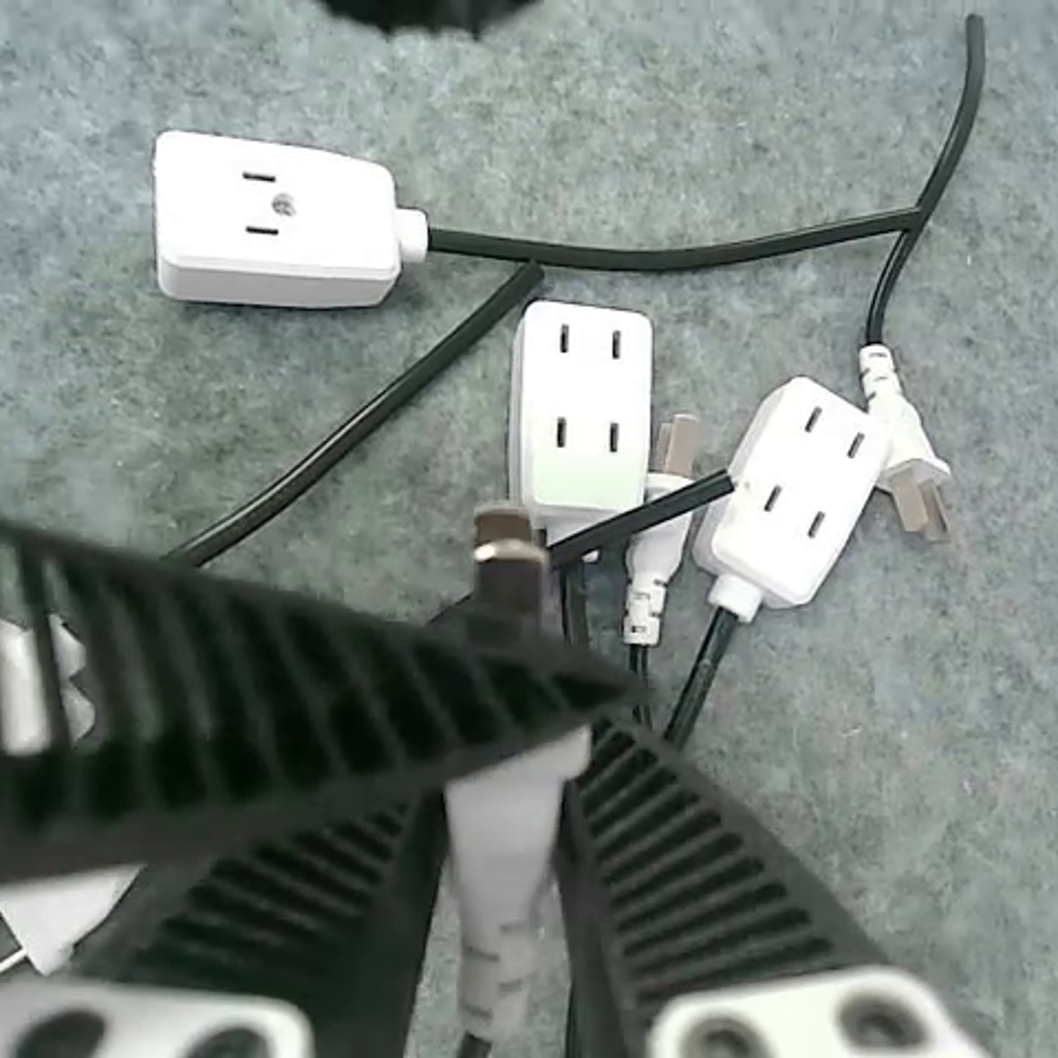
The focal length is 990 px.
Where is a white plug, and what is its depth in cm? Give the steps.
Position in the image: (261, 221)
Endpoints: (155, 213), (425, 231)
Size in the image = √((425 - 155)² + (231 - 213)²) = 271 px
Physical size ≈ 5.7 cm
Distance from the camera = focal length × physical size / size in the image = 990 × 5.7 / 271 = 20.8 cm
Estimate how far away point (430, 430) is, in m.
0.230
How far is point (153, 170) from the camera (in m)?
0.226
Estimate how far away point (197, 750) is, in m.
0.067
